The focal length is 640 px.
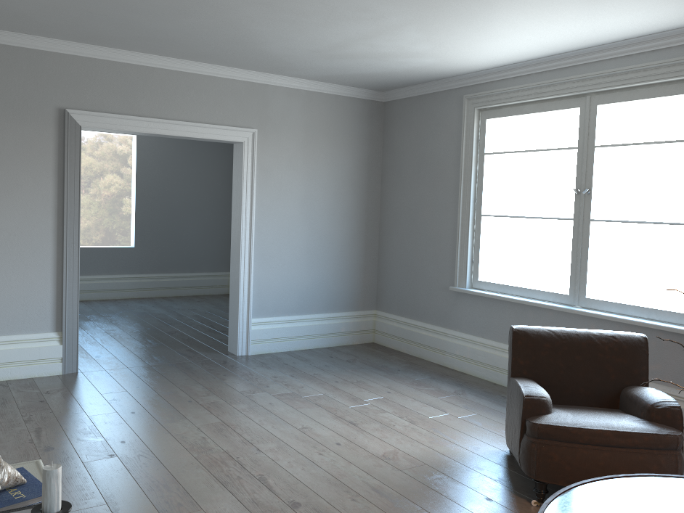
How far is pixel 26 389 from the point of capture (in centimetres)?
497

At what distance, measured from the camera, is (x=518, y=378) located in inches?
150

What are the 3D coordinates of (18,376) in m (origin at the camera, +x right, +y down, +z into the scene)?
(-2.61, 0.97, 5.23)

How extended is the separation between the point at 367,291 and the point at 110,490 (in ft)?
13.6

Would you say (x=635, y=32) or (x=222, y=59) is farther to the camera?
(x=222, y=59)

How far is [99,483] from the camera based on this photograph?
3.38 m

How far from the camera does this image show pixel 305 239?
21.7ft

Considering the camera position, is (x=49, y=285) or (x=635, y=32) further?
(x=49, y=285)

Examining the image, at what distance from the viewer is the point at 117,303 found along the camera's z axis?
9.14 meters

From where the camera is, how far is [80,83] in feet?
17.5

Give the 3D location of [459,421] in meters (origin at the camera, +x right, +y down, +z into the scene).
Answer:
(0.83, 1.17, 4.57)

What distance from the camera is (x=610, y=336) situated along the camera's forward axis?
3.84 m

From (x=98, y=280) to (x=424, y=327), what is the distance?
17.4 feet

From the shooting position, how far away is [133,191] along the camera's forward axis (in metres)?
9.71

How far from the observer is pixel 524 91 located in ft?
17.5

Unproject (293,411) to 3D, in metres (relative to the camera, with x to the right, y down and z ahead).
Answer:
(-0.35, 1.12, 4.66)

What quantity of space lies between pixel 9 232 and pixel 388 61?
339 cm

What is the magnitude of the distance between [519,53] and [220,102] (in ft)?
8.92

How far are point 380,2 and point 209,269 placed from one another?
7090mm

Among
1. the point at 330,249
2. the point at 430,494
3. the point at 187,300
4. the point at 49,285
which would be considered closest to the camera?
the point at 430,494

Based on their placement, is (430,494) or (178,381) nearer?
(430,494)

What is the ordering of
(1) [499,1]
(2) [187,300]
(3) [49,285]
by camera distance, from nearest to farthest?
(1) [499,1] → (3) [49,285] → (2) [187,300]

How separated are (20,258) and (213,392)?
6.23 ft
